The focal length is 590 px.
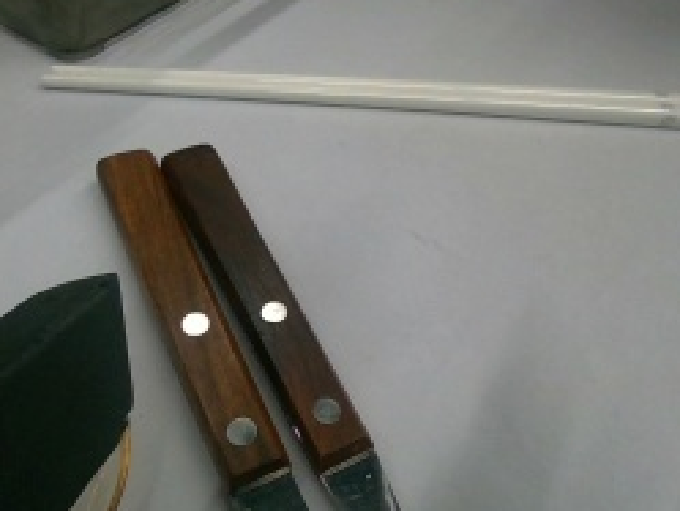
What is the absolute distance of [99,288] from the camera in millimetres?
79

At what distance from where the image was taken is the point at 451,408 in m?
0.14

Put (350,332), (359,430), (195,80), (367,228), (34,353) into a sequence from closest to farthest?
(34,353)
(359,430)
(350,332)
(367,228)
(195,80)

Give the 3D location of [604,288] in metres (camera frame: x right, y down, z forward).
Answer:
(0.075, 0.009, 0.166)

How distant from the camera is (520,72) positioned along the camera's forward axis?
0.23 meters

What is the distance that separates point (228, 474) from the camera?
0.382 feet

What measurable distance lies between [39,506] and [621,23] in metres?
0.29

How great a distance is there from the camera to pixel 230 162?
183 mm

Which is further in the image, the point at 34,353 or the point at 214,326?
the point at 214,326

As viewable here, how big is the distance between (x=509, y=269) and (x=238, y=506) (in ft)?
0.32

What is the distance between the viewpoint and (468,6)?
256mm

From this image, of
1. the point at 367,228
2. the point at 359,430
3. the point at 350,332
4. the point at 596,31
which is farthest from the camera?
the point at 596,31

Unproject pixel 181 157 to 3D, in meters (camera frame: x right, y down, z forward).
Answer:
(-0.044, -0.027, 0.167)

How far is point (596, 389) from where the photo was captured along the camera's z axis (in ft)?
0.48

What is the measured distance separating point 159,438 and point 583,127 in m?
0.17

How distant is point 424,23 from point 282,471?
0.19 meters

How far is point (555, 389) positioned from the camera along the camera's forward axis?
145mm

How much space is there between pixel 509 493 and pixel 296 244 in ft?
0.27

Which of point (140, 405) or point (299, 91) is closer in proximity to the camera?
point (140, 405)

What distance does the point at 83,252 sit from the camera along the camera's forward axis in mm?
157

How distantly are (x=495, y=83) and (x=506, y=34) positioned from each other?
3.8 cm

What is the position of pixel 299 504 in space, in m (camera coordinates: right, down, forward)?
(-0.008, 0.049, 0.116)
